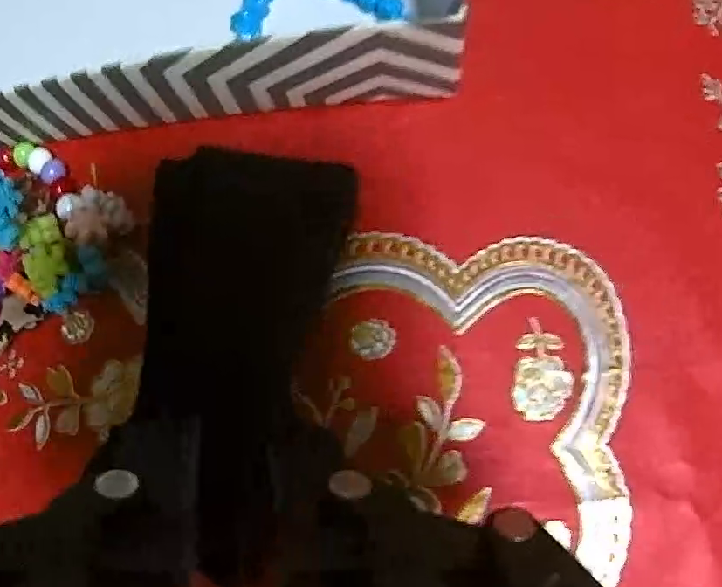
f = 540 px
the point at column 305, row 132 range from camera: 6.3 inches
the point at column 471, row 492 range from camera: 5.1 inches
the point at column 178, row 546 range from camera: 2.7 inches
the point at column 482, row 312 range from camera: 5.6 inches
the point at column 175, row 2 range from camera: 7.1 inches
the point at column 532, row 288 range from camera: 5.7 inches
